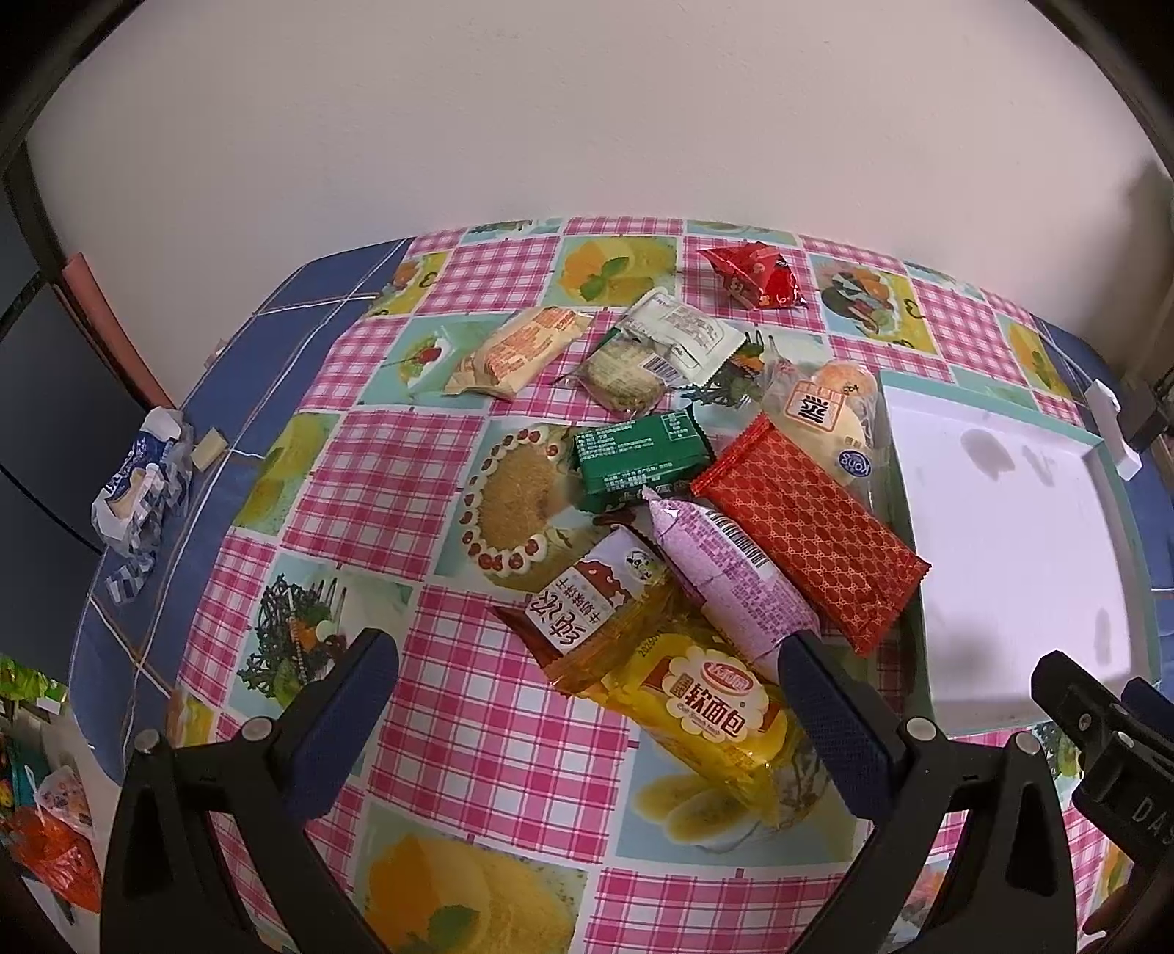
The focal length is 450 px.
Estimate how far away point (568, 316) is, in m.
0.30
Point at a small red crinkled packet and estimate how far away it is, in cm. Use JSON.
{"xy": [756, 275], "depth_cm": 29.0}
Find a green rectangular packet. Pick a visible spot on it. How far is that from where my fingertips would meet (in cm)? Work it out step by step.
Where the fingertips would meet: at (584, 620), depth ≈ 13.1 cm
Green rectangular packet: at (638, 459), depth ≈ 23.6 cm
Forward = object depth − fingertip depth = 23.6 − 13.1 = 10.5 cm
Right of the fingertips ≈ 2.9 cm
Down from the fingertips ≈ -5.8 cm
Total distance = √(forward² + right² + down²) = √(10.5² + 2.9² + (-5.8)²) = 12.3 cm
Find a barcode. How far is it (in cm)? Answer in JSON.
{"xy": [741, 543], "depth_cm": 17.2}
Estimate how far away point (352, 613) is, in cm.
23.1
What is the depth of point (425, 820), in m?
0.17
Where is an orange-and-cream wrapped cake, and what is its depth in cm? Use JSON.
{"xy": [513, 352], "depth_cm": 28.3}
